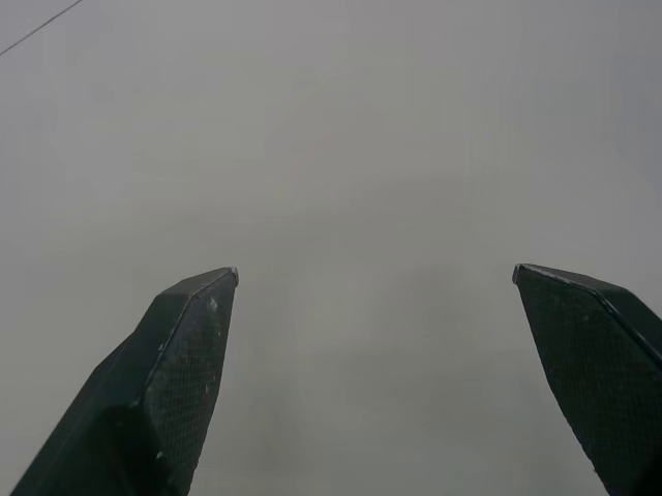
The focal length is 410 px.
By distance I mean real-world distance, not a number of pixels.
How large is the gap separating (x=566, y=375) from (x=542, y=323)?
0.040 feet

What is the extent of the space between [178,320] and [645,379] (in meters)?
0.07

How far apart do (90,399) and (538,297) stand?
8.6 centimetres

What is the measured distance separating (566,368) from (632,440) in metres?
0.02

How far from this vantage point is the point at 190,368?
0.07 meters

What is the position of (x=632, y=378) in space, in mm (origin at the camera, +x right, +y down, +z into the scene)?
(47, 20, 62)

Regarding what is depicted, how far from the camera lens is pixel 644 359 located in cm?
6.0

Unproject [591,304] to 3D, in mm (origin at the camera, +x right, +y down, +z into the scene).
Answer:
(46, 10, 72)

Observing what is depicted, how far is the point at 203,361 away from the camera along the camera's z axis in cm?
7.4

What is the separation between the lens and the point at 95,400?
55 millimetres

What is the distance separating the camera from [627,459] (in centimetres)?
6.3

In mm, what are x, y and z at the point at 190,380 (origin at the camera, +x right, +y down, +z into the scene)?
(-24, 22, 69)

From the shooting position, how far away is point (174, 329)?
0.212 ft

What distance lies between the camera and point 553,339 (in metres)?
0.08

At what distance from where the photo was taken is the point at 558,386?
8.0 centimetres

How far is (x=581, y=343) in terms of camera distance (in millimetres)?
74
